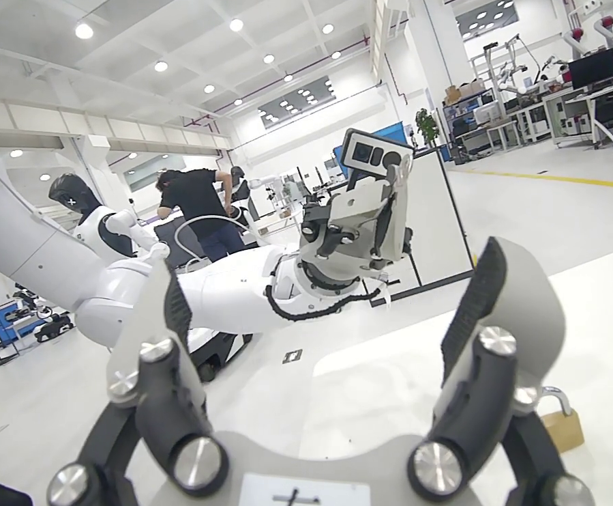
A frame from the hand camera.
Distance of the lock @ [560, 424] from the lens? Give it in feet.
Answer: 0.8
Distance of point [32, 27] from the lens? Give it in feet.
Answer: 10.8
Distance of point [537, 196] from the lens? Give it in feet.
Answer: 11.1
